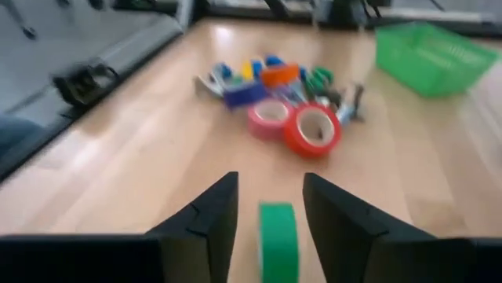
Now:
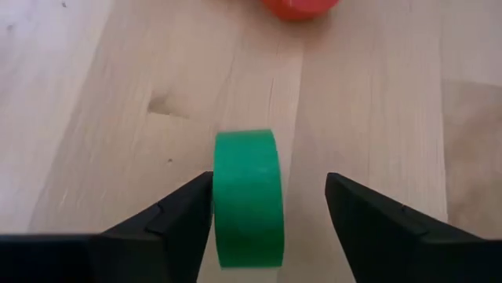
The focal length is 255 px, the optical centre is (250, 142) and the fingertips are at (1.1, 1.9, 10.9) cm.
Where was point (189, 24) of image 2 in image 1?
[244, 156]
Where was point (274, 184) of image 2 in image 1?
[292, 227]
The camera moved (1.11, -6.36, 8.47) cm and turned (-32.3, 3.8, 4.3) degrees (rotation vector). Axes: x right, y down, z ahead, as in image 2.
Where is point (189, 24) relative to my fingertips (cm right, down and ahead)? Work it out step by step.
Same point in image 1: (244, 156)
Lens distortion: small
With the camera's turn undone = (244, 156) rotated by (32.3, -3.8, -4.3) degrees = (220, 1)
Disparity in x = 220 - 189 = 31 px
Pixels from centre = 220 - 250 = -30 px
Depth = (focal length * move right - pixels from centre * move ahead) / disparity = (255 * 1.11 - (-30) * 8.47) / 31 = (283.05 - (-254.1)) / 31 = 537.15 / 31 = 17.3 cm
Right of the camera = (x - centre x) * depth / focal length = (189 - 250) * 17.3 / 255 = -4.1 cm
Down from the camera = (y - centre y) * depth / focal length = (24 - 142) * 17.3 / 255 = -8.0 cm
From the fingertips = (right, down, depth) - fingertips = (-4.1, -8.0, 17.3) - (1.1, 1.9, 10.9) = (-5.2, -9.9, 6.4) cm
Between the fingers? no
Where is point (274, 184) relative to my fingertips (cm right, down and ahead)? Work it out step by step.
Same point in image 1: (292, 227)
Lens distortion: small
With the camera's turn undone = (292, 227) rotated by (32.3, -3.8, -4.3) degrees = (274, 76)
Disparity in y = 76 - 184 = -108 px
Pixels from centre = 76 - 142 = -66 px
Depth = (focal length * move down - pixels from centre * move ahead) / disparity = (255 * (-6.36) - (-66) * 8.47) / (-108) = (-1621.8 - (-559.02)) / (-108) = -1062.78 / (-108) = 9.8 cm
Right of the camera = (x - centre x) * depth / focal length = (274 - 250) * 9.8 / 255 = 0.9 cm
Down from the camera = (y - centre y) * depth / focal length = (184 - 142) * 9.8 / 255 = 1.6 cm
From the fingertips = (right, down, depth) - fingertips = (0.9, 1.6, 9.8) - (1.1, 1.9, 10.9) = (-0.2, -0.3, -1.1) cm
Between the fingers? yes
